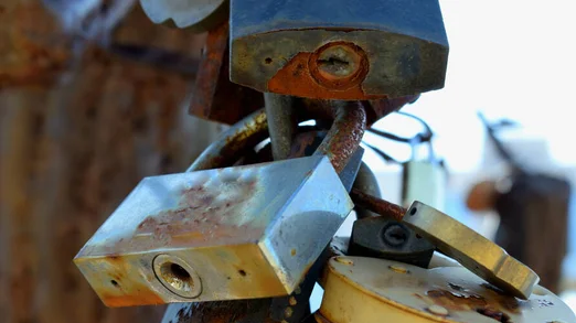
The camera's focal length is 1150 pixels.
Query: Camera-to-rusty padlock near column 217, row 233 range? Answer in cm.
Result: About 23.5 cm.
